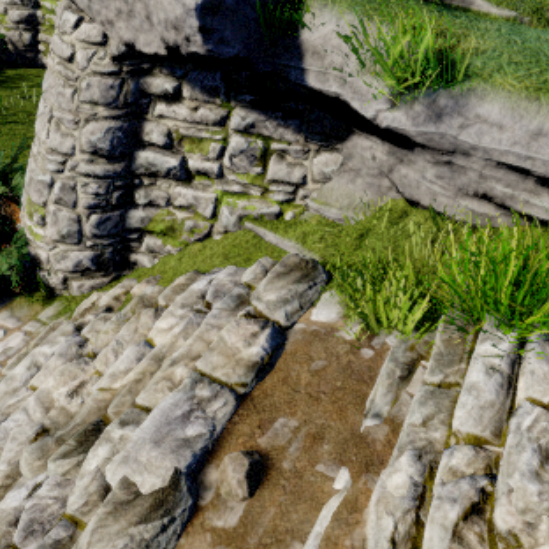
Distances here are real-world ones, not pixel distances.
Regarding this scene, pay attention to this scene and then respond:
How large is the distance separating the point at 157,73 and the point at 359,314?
354 cm

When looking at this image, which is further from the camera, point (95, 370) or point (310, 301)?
point (95, 370)

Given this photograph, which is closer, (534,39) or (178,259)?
(534,39)

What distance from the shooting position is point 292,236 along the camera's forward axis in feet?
20.9

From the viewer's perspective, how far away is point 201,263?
692 centimetres

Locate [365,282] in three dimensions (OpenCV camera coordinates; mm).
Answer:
(862, 44, 5211)

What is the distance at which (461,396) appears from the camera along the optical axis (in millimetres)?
3874

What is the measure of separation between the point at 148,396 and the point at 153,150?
3.09 meters

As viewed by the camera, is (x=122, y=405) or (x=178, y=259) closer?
(x=122, y=405)

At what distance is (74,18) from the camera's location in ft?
19.5

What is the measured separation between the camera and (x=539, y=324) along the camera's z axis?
13.4 feet

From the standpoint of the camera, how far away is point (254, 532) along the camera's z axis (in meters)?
3.80

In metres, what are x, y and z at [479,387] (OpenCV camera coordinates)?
(1.43, 0.76, 3.90)

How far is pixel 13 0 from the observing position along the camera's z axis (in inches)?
496

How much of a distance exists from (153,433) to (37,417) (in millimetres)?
1772

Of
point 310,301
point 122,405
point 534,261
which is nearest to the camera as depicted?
point 534,261

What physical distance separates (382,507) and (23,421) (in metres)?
3.43

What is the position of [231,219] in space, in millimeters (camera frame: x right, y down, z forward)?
(-476, -702, 6780)

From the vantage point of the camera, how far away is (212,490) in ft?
13.4

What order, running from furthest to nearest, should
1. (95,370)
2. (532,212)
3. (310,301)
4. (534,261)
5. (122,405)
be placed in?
(95,370) → (310,301) → (122,405) → (532,212) → (534,261)

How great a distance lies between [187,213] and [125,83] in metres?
1.67

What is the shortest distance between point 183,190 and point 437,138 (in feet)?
10.8

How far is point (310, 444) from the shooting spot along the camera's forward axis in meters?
4.16
